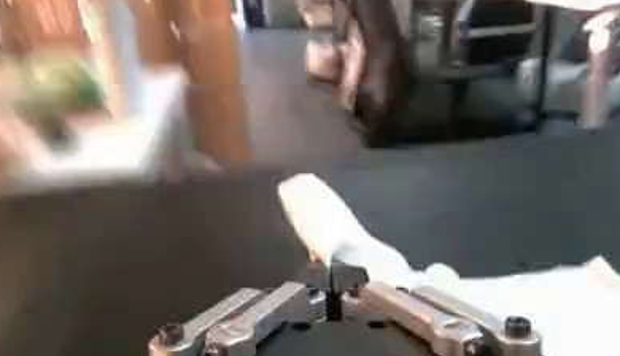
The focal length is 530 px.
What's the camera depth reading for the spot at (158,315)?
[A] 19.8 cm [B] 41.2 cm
B
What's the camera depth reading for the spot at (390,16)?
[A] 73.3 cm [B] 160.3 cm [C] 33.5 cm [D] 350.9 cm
B
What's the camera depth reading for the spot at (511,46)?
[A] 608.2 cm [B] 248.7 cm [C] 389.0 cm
C
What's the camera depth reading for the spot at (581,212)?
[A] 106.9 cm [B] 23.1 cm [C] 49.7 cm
C
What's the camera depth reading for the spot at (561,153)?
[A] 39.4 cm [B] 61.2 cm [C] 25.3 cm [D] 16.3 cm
B
